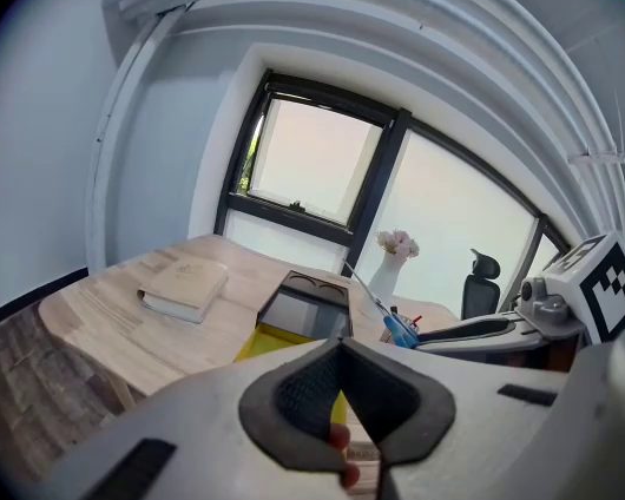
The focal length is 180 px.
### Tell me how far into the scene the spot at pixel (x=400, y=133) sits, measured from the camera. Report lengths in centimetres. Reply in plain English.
Looks like 89 centimetres.

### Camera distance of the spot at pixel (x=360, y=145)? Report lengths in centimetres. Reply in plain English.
Close to 108 centimetres.

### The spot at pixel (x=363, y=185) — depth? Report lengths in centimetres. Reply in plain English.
Around 112 centimetres.

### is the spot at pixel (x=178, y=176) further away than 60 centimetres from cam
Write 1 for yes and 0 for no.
1

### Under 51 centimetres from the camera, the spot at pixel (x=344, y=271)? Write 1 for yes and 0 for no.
0

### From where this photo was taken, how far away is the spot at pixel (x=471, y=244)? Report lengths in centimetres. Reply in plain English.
Roughly 108 centimetres from the viewpoint.

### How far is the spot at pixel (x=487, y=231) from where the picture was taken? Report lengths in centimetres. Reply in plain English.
103 centimetres or so.

